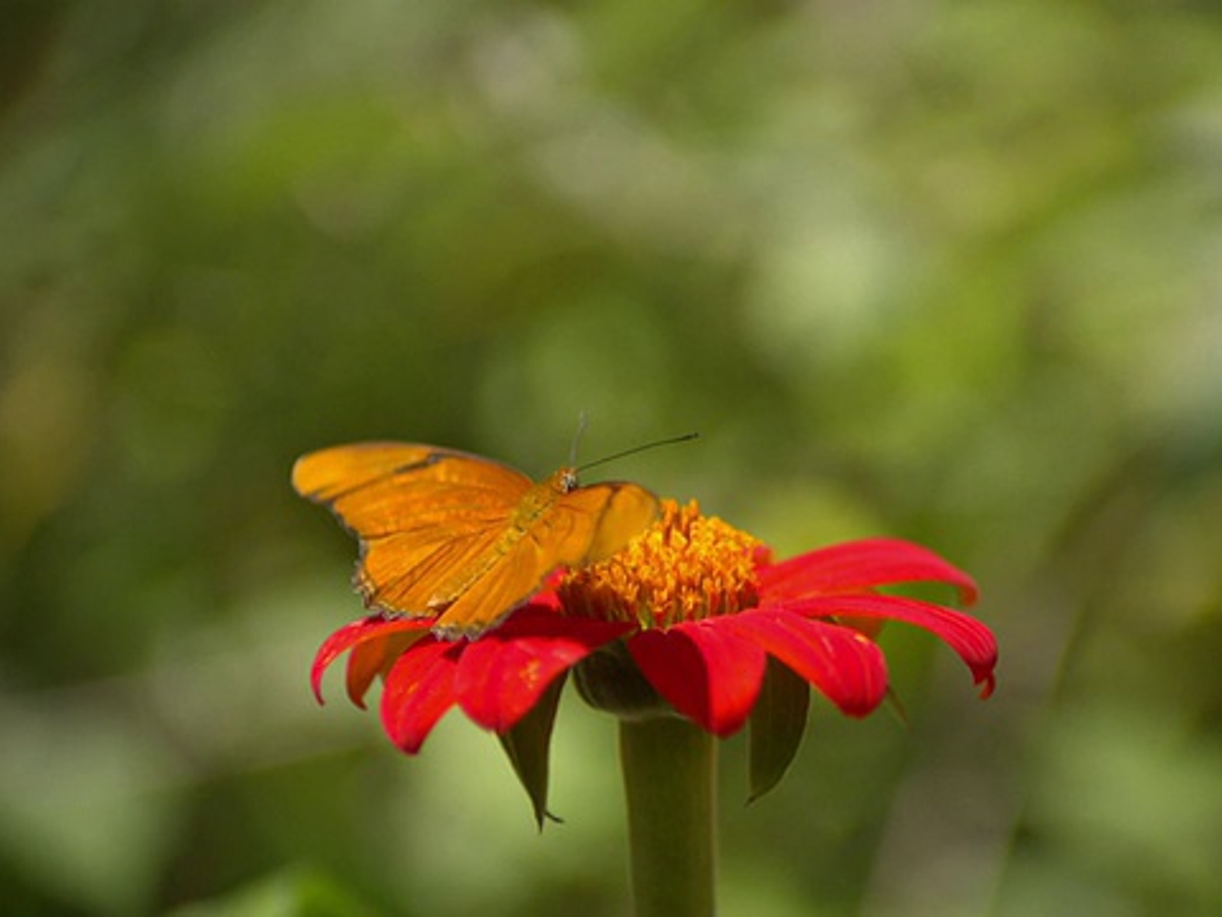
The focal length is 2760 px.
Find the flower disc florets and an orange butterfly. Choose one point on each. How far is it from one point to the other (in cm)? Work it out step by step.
Flower disc florets: pixel (670, 574), depth ~ 29.9 cm
Orange butterfly: pixel (464, 528), depth ~ 29.9 cm
Difference across the image ~ 2.3 cm
Depth difference = 29.9 - 29.9 = 0.0 cm
Distance = sqrt(difference across the image**2 + depth difference**2) = sqrt(2.3**2 + 0.0**2) = 2.3 cm
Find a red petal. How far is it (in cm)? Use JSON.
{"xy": [917, 615], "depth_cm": 28.8}
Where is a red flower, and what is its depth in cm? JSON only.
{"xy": [668, 635], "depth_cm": 28.5}
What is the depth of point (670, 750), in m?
0.293
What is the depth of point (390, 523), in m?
0.303
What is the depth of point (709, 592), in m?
0.302
